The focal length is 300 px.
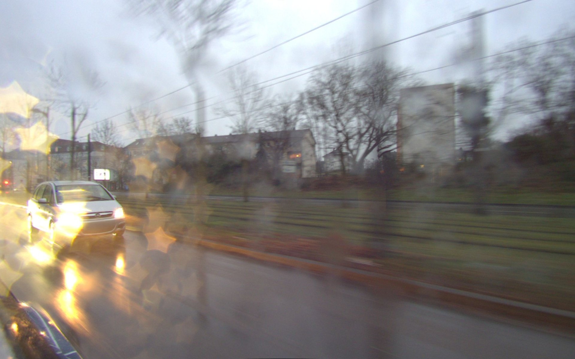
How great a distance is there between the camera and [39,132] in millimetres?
24039

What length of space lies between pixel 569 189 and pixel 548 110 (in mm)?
5130

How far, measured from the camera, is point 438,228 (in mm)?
8386

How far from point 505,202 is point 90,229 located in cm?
2146

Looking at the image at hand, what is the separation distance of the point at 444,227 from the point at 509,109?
16430mm

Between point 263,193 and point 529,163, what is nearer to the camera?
point 529,163

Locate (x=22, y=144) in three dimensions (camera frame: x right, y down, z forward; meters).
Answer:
(-20.67, -2.66, 23.73)

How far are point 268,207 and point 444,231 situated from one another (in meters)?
11.1

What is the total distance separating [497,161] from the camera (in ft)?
78.6

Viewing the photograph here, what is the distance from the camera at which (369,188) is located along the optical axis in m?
27.1

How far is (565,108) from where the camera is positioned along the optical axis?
18752 mm

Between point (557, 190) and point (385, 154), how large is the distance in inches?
463

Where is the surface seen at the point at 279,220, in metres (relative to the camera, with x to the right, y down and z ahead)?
(-0.14, 1.49, 10.83)

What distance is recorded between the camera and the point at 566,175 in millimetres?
19130

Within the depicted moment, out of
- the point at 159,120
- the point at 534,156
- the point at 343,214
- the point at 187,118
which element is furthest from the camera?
the point at 187,118

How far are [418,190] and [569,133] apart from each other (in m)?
9.65

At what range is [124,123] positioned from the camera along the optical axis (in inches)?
1232

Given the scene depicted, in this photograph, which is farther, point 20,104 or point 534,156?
point 20,104

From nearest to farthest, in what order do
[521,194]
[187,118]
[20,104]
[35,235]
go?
[35,235], [521,194], [20,104], [187,118]

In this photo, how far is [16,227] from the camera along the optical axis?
35.4 feet

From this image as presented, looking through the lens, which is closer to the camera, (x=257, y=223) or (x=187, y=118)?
(x=257, y=223)

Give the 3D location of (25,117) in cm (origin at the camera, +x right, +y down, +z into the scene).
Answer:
(-2034, -471, 2359)

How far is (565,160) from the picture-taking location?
69.4 feet
